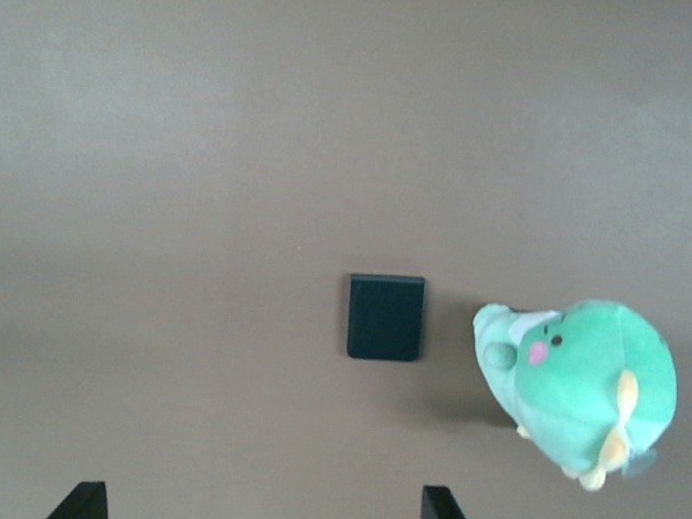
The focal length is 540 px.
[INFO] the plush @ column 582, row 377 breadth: 14.0 centimetres.
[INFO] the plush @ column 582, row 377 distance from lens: 35.5 centimetres.
